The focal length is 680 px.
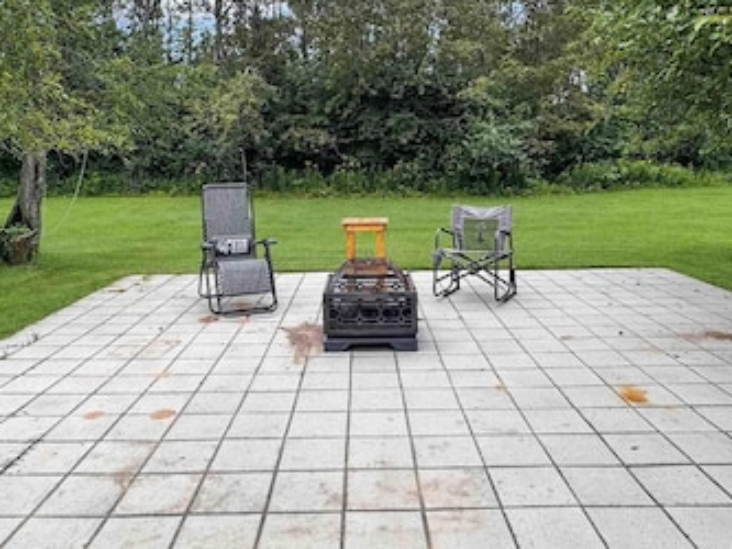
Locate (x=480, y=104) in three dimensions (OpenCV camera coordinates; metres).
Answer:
(3.04, -4.60, 17.88)

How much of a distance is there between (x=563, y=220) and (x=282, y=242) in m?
5.32

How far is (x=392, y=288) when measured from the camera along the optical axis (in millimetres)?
4540

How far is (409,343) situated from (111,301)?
3.01m

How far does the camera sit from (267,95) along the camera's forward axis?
18.5 m

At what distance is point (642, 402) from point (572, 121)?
16.4 meters

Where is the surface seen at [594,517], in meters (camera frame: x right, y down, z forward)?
(0.77, 0.80, 2.45)

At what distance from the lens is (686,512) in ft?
8.10

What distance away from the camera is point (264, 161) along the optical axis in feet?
63.2

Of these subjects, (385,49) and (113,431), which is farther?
(385,49)

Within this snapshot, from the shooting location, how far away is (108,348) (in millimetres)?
4614

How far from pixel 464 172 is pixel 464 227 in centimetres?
1203

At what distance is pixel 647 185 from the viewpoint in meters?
19.1

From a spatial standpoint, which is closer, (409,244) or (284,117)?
(409,244)

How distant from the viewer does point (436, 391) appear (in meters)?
3.68

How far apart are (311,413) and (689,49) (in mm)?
3838

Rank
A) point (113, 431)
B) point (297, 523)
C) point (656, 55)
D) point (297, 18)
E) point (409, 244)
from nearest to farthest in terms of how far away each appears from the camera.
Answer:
point (297, 523), point (113, 431), point (656, 55), point (409, 244), point (297, 18)

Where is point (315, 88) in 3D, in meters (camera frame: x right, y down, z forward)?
(-1.46, -5.36, 19.07)

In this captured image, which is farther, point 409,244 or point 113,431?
point 409,244

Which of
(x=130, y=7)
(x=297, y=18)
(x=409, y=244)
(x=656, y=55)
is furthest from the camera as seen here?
(x=297, y=18)

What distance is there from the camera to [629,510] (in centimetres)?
249

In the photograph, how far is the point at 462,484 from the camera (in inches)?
106

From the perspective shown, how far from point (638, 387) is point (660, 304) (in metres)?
2.20
